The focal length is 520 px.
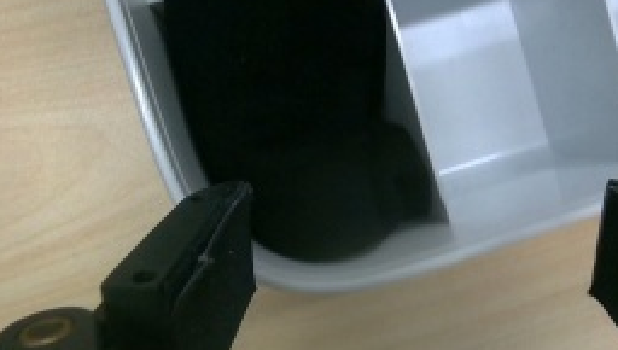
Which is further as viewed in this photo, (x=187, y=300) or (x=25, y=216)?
(x=25, y=216)

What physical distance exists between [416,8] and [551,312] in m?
0.129

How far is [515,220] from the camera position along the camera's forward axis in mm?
120

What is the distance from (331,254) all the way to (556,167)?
0.091 meters

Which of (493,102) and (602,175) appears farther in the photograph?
(493,102)

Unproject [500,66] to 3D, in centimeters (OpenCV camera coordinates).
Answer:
(7.3, -4.1, 19.1)

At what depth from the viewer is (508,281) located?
195 millimetres

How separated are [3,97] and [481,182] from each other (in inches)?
6.49

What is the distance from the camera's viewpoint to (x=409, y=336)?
0.194 meters

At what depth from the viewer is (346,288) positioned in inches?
4.45

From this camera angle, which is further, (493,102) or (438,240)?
(493,102)

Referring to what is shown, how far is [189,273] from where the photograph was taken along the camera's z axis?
73 mm

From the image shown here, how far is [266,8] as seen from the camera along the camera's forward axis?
135mm

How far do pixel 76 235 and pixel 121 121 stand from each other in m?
0.042

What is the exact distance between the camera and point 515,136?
0.192m

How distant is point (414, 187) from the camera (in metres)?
0.144

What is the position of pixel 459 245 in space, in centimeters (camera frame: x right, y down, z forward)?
(3.4, 1.6, 11.5)
